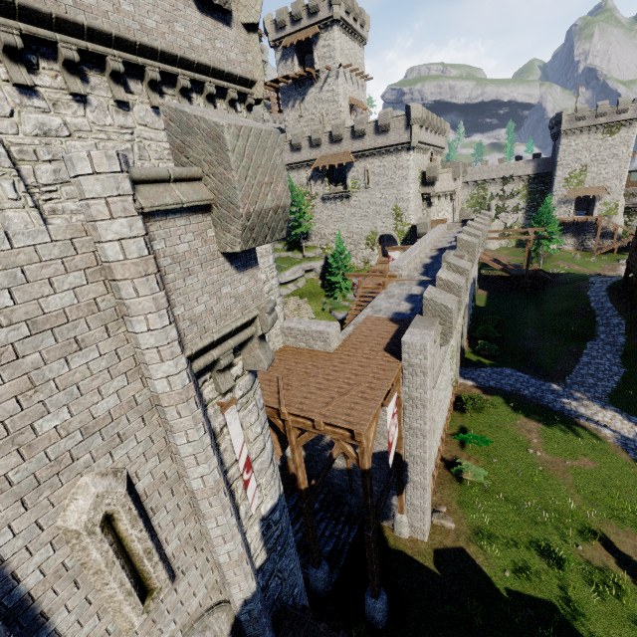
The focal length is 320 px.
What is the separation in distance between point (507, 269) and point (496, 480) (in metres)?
35.1

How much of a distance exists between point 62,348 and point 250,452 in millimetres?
4536

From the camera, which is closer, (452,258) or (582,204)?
(452,258)

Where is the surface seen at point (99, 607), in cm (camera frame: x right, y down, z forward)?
(-308, 406, 447)

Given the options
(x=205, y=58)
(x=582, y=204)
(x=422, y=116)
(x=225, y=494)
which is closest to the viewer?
(x=225, y=494)

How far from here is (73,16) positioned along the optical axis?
6.60 m

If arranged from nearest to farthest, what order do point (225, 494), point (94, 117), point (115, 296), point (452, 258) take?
point (115, 296)
point (225, 494)
point (94, 117)
point (452, 258)

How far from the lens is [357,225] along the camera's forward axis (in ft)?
143

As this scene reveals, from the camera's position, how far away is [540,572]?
1371cm

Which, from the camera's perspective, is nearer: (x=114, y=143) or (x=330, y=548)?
(x=114, y=143)

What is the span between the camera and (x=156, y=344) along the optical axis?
4406mm

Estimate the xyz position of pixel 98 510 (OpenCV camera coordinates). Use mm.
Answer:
(-2917, 2535, 4215)

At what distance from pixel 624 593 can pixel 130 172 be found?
21.3 metres

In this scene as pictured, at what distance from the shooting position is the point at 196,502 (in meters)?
5.55

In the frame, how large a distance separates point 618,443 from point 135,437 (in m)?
26.5

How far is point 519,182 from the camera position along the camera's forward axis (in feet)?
202

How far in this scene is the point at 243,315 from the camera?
5.96 m

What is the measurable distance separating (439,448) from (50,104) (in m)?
22.0

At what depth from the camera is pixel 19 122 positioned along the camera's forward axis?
6.34 m

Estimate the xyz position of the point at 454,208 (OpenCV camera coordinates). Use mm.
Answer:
(19009, -15388, 44562)

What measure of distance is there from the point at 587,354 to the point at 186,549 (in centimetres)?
3337

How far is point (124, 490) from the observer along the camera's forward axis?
452 centimetres

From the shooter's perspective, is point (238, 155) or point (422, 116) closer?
point (238, 155)
